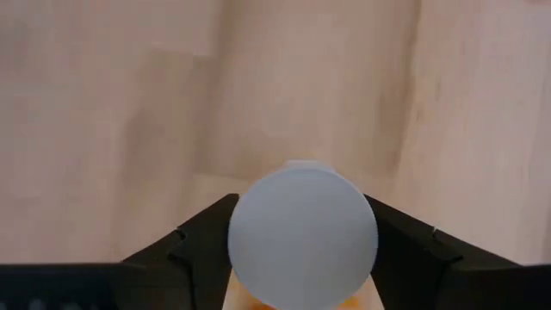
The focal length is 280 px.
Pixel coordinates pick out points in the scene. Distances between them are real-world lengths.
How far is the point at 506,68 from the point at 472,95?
1.20 inches

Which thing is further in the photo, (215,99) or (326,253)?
(215,99)

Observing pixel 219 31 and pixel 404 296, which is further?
pixel 219 31

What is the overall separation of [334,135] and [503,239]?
0.139 meters

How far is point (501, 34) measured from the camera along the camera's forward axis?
19.0cm

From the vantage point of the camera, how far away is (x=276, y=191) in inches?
3.14

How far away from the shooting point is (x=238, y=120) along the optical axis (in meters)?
0.188

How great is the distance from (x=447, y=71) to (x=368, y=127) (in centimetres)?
6.7

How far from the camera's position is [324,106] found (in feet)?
0.620

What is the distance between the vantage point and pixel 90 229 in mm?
187

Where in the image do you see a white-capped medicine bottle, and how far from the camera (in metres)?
(302, 234), 0.080 metres

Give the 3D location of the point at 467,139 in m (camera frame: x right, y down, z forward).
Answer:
(0.134, -0.011, 0.190)

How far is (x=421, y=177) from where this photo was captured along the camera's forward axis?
0.622ft

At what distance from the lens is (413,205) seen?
190 millimetres

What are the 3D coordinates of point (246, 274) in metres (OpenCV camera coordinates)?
(-0.008, 0.034, 0.079)

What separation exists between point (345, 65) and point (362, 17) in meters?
0.036

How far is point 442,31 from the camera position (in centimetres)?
19.0
